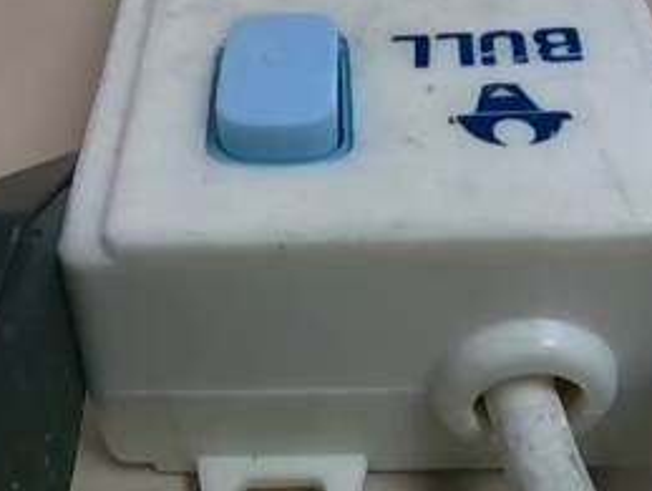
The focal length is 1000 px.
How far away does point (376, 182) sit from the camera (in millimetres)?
83

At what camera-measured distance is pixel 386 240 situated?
0.260ft

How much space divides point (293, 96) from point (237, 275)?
1.6 centimetres

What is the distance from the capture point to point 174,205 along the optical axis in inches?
3.17

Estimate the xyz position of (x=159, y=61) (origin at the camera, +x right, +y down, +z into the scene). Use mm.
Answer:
(-16, -18, 94)

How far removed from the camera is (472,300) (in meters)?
0.083

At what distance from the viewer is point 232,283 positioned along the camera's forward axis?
81 mm

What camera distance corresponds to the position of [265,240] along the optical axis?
0.258 feet

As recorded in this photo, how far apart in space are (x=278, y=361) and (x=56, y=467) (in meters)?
0.020

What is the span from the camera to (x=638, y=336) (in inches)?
3.37

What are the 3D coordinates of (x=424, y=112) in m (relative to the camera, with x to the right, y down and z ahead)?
(0.009, -0.012, 0.089)

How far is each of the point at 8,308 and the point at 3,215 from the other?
1.3cm

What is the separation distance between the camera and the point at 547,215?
0.261 feet

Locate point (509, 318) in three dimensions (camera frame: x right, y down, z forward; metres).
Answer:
(0.015, 0.006, 0.084)

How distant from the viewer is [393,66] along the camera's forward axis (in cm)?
9.4
